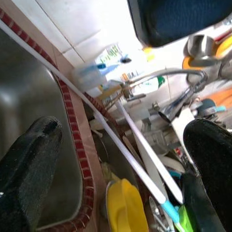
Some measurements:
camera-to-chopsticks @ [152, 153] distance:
20 cm
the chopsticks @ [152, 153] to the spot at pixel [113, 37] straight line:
43 cm
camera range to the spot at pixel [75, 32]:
49 cm
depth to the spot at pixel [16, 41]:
35 cm
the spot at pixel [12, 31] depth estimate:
33 cm
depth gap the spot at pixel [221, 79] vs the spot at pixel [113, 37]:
35 cm
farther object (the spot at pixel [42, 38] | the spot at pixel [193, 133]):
the spot at pixel [42, 38]
